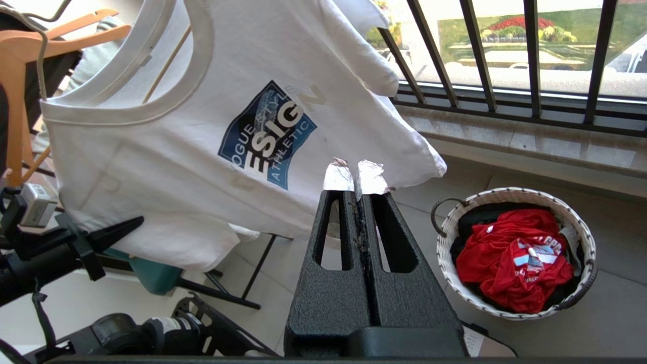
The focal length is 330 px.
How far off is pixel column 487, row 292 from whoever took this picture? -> About 875 mm.
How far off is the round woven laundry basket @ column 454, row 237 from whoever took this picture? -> About 1025 mm.
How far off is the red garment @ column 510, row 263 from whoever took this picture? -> About 844 mm.
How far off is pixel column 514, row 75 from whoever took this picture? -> About 1001 mm.
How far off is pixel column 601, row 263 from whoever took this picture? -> About 991 mm.
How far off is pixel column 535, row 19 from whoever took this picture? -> About 817 mm.
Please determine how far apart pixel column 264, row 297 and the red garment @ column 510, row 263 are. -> About 1152 mm.
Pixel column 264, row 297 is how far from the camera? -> About 1610 mm.
